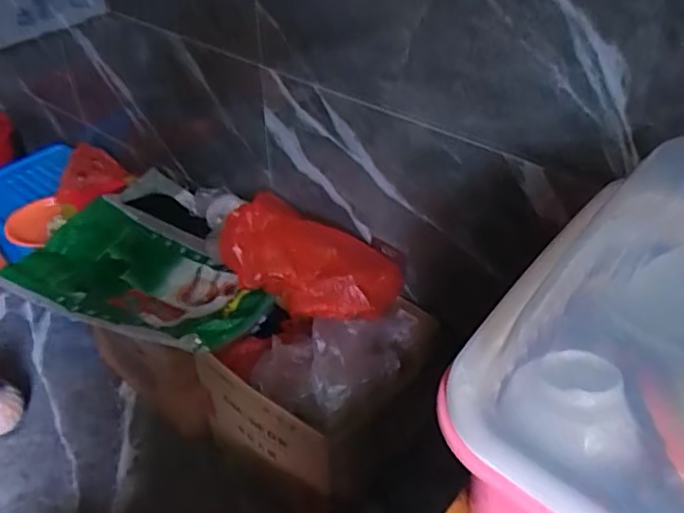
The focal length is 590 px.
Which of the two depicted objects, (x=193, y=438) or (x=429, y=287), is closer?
(x=429, y=287)

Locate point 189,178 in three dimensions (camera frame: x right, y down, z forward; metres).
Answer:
(-0.409, -0.209, 1.571)

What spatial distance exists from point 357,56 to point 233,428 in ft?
2.547

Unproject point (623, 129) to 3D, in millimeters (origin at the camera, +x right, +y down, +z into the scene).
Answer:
(368, -167, 787)

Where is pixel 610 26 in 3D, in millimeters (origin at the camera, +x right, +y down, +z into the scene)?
(332, -285, 741)

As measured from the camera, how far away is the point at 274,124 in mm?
1223

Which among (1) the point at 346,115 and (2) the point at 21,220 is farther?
(2) the point at 21,220

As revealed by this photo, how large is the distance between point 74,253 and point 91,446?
0.477 m

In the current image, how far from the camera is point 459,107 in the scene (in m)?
0.943

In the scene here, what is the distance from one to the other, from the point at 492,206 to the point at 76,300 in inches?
32.94

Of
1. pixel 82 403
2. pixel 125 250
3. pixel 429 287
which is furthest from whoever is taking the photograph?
pixel 82 403

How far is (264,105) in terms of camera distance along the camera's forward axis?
1.166m

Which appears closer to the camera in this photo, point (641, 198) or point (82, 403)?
point (641, 198)

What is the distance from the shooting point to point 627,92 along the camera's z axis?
76.2cm

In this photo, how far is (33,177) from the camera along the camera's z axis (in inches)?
75.83

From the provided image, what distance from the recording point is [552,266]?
1.775ft

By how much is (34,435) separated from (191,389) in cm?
49.4

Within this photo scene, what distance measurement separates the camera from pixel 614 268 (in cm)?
52.1

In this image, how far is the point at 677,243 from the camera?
50.6 cm

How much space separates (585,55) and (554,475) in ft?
1.837

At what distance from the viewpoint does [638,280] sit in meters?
0.521

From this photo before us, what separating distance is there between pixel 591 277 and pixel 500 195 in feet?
1.569

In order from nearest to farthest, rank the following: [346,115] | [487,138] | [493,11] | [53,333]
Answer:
[493,11]
[487,138]
[346,115]
[53,333]
